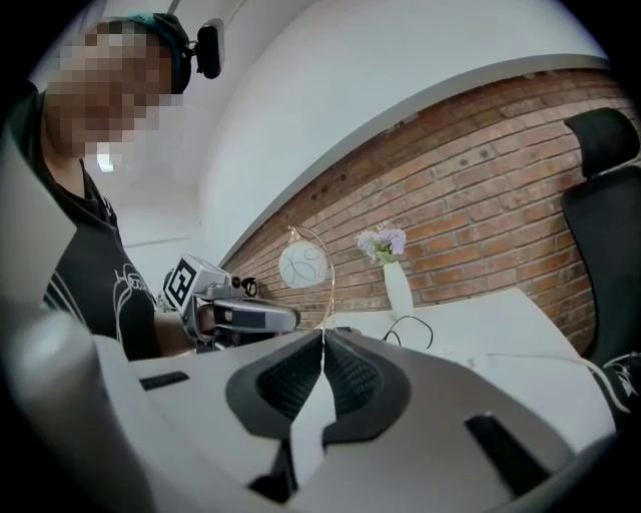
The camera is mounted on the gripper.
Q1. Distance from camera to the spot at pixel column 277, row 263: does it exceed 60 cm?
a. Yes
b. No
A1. a

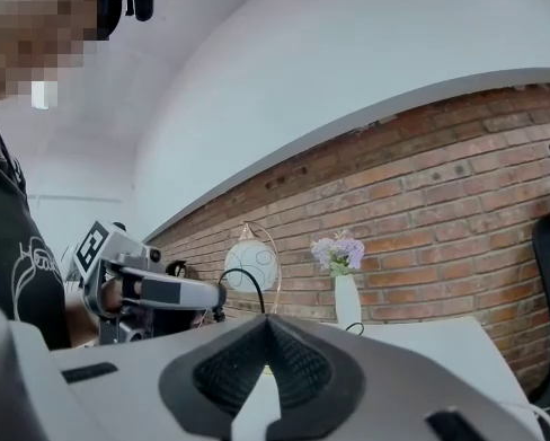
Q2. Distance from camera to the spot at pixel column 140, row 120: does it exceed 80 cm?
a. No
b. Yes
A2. b

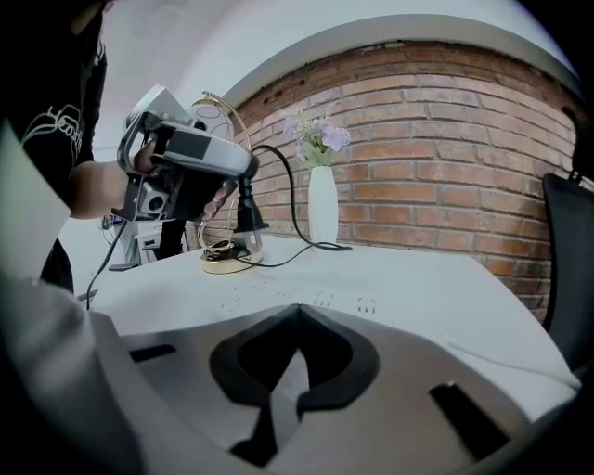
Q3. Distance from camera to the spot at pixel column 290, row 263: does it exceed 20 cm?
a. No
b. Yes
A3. b

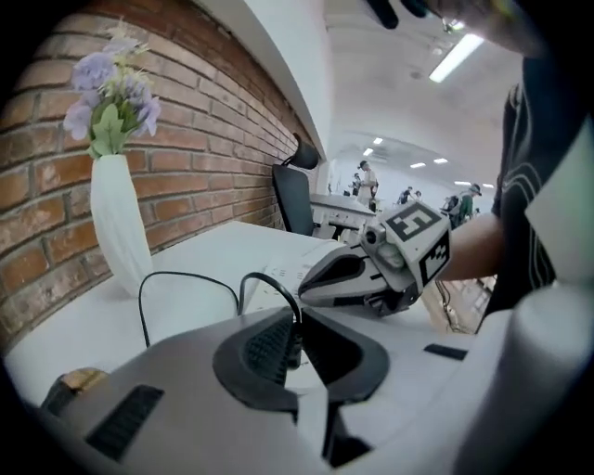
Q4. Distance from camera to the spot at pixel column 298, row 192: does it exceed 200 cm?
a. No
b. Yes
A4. a

